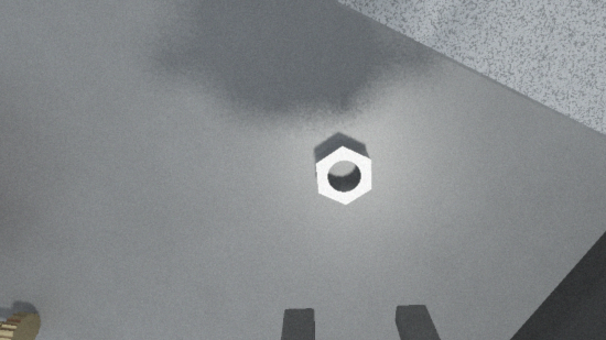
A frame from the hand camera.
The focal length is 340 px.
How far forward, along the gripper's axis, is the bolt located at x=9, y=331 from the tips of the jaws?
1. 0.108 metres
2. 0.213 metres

1.

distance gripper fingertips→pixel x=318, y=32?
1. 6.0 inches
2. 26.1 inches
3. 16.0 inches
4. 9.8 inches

1.

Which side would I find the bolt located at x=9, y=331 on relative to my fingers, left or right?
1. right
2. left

2.

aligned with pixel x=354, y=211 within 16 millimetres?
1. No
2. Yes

1.

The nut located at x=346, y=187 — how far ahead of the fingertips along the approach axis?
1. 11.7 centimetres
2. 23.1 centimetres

1.

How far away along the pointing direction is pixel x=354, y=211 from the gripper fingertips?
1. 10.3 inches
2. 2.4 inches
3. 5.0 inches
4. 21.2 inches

3.

